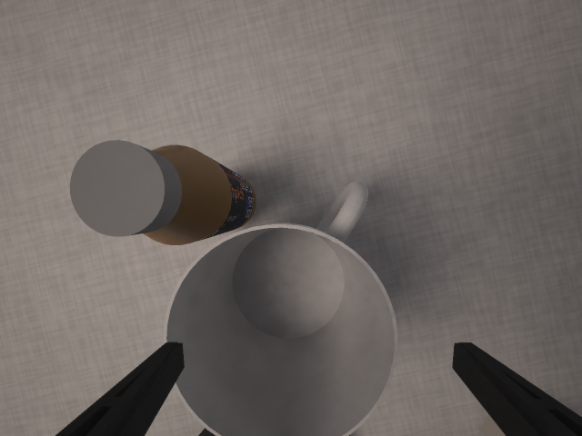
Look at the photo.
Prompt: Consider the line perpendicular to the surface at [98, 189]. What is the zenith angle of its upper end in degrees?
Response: 0 degrees

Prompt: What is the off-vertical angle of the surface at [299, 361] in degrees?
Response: 5 degrees

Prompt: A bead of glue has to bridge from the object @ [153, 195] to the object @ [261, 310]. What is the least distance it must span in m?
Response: 0.006 meters

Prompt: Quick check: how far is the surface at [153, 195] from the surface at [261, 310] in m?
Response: 0.152 meters

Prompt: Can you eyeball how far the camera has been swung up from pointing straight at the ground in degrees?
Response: 2 degrees

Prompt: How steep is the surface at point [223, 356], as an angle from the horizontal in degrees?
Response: 86 degrees

